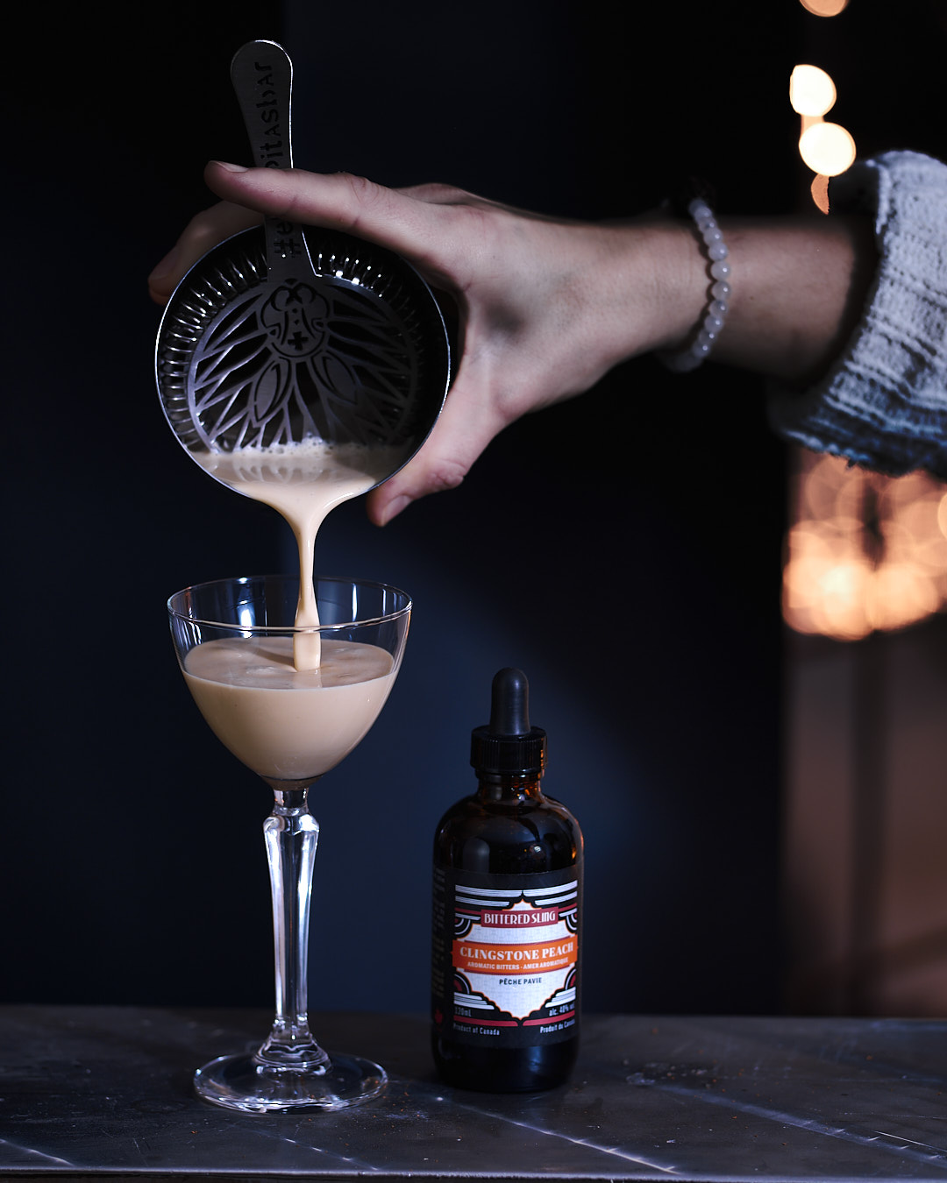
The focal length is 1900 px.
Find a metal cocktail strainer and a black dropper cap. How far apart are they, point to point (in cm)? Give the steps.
Metal cocktail strainer: at (297, 322), depth ~ 62.8 cm
Black dropper cap: at (508, 730), depth ~ 61.6 cm
Difference across the image ~ 15.1 cm
Depth difference = 62.8 - 61.6 = 1.2 cm
Straight-line distance = sqrt(difference across the image**2 + depth difference**2) = sqrt(15.1**2 + 1.2**2) = 15.1 cm
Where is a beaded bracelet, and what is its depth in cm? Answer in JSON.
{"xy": [714, 293], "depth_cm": 72.3}
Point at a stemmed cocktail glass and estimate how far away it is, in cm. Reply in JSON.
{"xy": [291, 761], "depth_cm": 61.5}
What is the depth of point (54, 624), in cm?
86.1
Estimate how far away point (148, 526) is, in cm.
85.1
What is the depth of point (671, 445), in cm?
89.6
